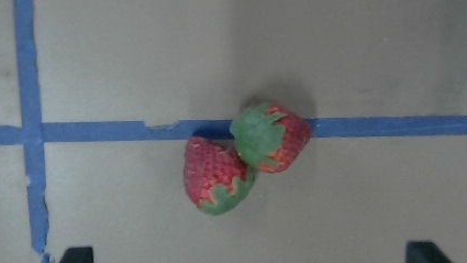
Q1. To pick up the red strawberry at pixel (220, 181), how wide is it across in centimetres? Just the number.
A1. 3.0

